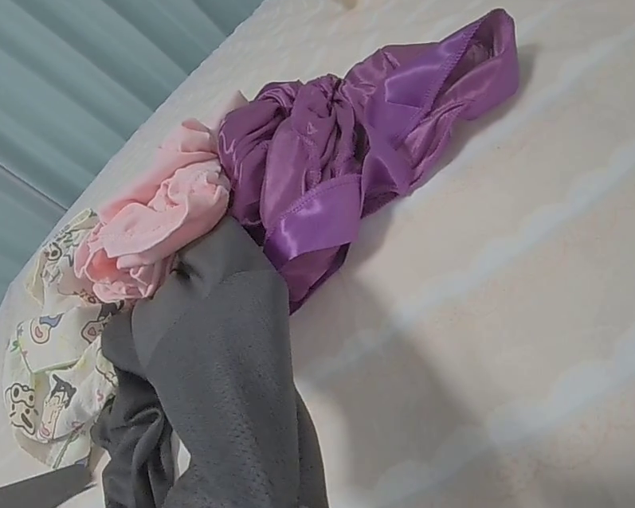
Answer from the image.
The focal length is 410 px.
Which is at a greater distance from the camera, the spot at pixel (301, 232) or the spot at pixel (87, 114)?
spot at pixel (87, 114)
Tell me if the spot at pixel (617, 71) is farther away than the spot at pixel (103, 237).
no
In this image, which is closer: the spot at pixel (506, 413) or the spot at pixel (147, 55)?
spot at pixel (506, 413)
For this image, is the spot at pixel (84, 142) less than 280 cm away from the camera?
yes
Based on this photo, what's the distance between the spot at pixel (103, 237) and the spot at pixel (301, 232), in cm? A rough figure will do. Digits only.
17
